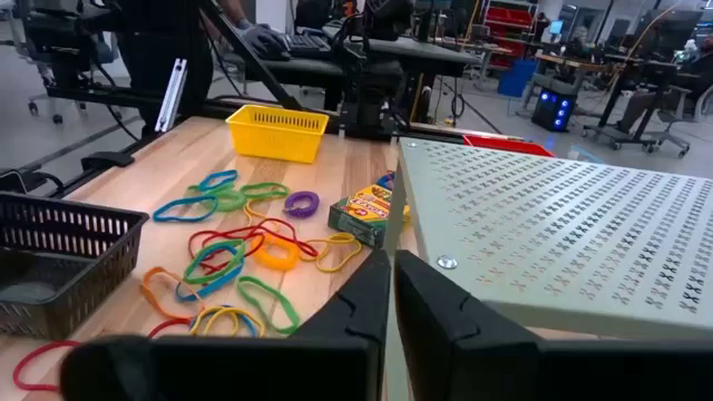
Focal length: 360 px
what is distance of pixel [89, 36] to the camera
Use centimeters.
69.9 centimeters
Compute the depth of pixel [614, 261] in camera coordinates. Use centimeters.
19.3 centimeters
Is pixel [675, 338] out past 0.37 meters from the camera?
no
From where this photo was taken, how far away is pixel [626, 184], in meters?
0.307 meters
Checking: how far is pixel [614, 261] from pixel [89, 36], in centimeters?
90.5 centimeters
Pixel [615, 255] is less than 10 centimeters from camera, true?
no
